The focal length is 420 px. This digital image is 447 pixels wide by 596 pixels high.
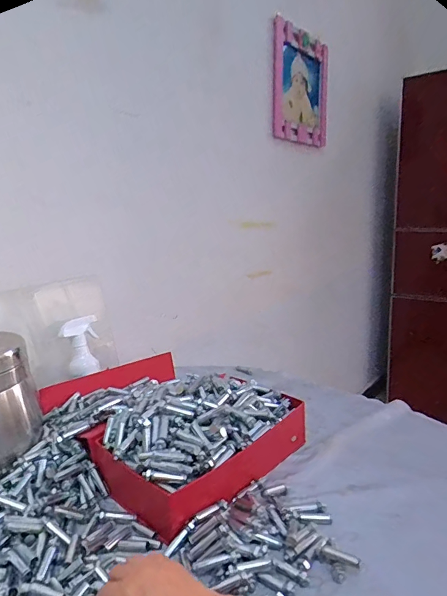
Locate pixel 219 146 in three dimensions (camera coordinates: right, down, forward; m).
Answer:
(-0.014, -0.545, 1.496)

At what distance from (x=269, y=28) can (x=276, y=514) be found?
129.7 cm

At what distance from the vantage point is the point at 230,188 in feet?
5.141

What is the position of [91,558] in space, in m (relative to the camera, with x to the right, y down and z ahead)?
(-0.157, 0.310, 0.495)

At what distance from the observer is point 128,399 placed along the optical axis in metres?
0.705

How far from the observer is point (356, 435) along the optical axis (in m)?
0.725

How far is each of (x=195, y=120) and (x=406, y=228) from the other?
115.6 centimetres

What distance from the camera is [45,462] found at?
0.612 m

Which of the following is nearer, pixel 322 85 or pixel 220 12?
pixel 220 12

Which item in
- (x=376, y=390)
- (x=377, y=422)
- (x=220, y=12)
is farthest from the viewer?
(x=376, y=390)

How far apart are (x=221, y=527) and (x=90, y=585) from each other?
0.506ft

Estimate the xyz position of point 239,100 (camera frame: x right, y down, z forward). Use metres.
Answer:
(0.054, -0.652, 1.372)

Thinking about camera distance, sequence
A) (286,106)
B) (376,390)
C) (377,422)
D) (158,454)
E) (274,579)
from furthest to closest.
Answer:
(376,390) → (286,106) → (377,422) → (158,454) → (274,579)

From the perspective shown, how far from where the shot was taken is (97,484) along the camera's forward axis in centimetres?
61.1

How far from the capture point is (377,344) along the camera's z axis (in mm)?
2206

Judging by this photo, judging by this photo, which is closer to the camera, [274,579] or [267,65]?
[274,579]

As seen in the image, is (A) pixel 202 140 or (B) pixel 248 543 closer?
(B) pixel 248 543

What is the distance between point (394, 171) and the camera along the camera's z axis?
6.304ft

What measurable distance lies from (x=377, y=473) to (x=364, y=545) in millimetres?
139

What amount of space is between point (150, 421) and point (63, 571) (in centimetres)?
19.8

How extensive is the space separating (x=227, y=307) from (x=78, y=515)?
1.193 m

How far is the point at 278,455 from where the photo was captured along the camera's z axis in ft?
2.192

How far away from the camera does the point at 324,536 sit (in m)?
0.517
